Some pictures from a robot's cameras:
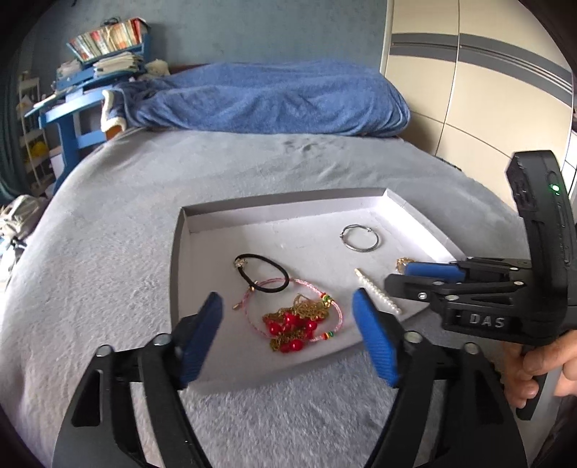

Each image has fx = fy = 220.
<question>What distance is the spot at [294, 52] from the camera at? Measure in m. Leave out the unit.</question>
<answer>1.243</answer>
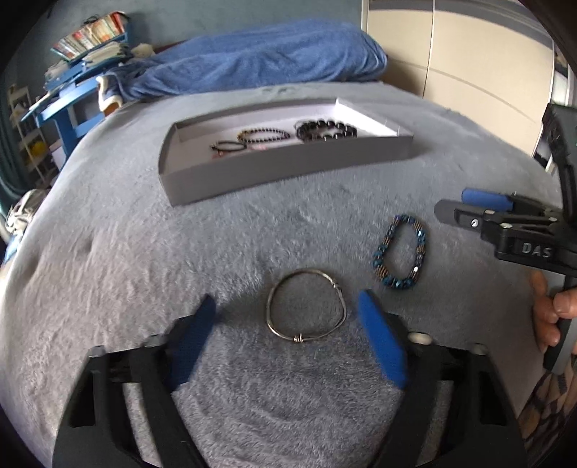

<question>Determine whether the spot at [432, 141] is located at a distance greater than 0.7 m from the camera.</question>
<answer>no</answer>
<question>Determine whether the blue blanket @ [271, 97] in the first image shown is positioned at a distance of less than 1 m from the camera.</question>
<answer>yes</answer>
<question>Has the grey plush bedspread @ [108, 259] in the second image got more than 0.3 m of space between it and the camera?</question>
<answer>no</answer>
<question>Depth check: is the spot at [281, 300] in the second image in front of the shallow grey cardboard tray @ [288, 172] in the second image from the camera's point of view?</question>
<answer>yes</answer>
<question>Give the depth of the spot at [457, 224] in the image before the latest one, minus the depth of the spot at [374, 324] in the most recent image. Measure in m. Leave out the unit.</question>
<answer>0.245</answer>
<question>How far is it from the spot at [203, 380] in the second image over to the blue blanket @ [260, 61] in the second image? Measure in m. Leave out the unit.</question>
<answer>1.067</answer>
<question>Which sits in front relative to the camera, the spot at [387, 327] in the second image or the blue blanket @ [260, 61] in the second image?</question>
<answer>spot at [387, 327] in the second image</answer>
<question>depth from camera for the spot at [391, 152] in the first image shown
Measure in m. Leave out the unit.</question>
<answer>0.704</answer>
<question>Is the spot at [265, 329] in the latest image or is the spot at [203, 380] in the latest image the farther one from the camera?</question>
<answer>spot at [265, 329] in the latest image</answer>
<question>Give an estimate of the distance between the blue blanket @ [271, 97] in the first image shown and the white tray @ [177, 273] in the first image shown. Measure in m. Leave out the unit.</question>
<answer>0.847</answer>
